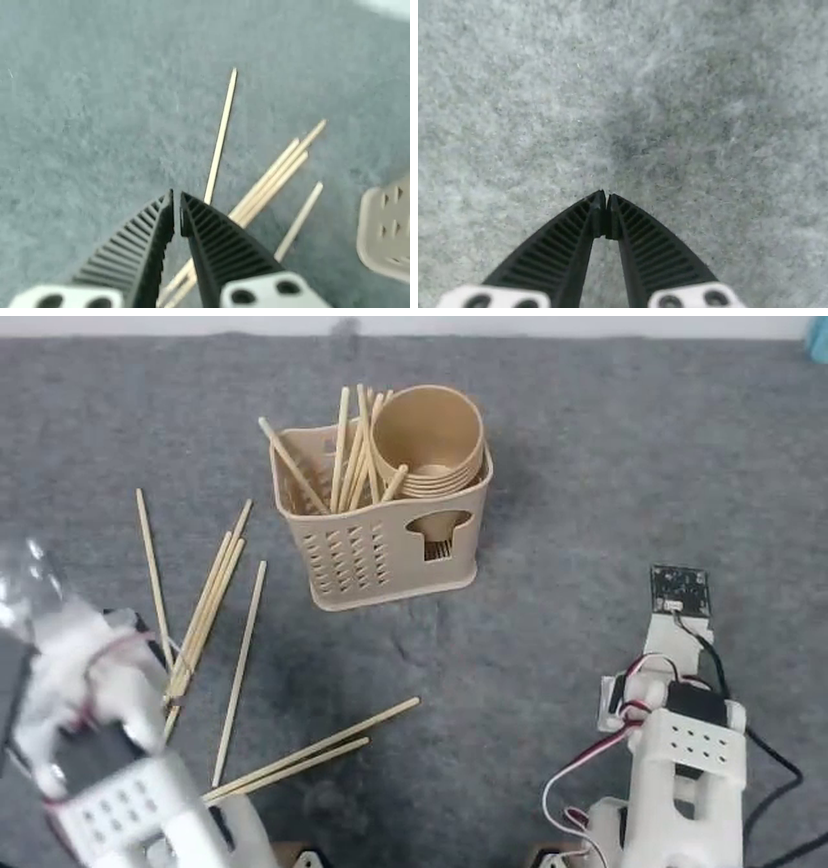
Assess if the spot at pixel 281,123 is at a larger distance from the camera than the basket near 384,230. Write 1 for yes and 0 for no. 1
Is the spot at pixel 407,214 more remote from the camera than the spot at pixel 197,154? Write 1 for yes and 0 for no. 0
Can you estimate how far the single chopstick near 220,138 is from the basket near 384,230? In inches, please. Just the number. 5.8
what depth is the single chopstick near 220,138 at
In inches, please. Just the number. 10.5
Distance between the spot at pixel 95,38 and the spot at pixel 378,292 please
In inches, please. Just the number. 13.9
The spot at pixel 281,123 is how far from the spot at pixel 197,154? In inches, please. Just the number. 3.5
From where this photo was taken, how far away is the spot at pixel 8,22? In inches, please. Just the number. 12.7
